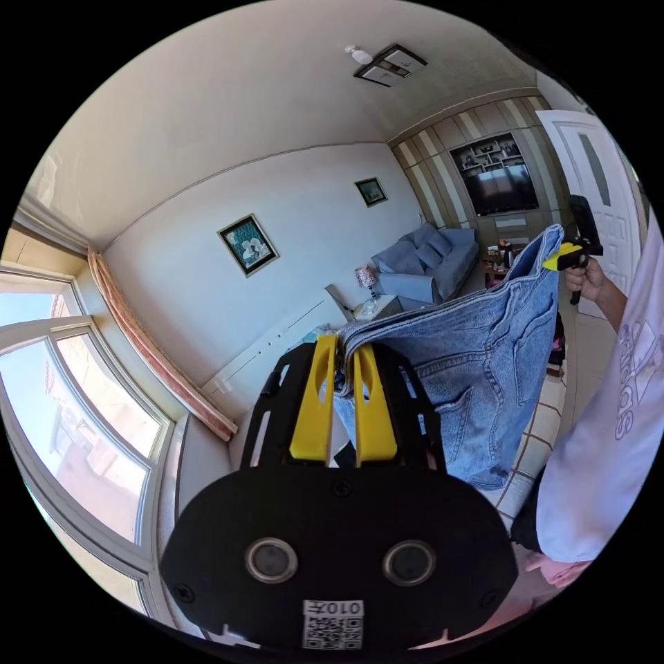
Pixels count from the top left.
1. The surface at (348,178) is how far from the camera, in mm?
Close to 2474 mm.
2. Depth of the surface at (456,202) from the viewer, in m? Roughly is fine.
Depth: 2.92 m.
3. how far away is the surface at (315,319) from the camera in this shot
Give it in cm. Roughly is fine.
That's 245 cm.
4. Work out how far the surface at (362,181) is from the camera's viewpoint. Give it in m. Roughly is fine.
The camera is 2.62 m from the surface at (362,181).
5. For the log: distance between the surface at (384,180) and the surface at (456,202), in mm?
Around 1593 mm.
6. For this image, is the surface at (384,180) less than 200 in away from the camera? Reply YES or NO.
YES
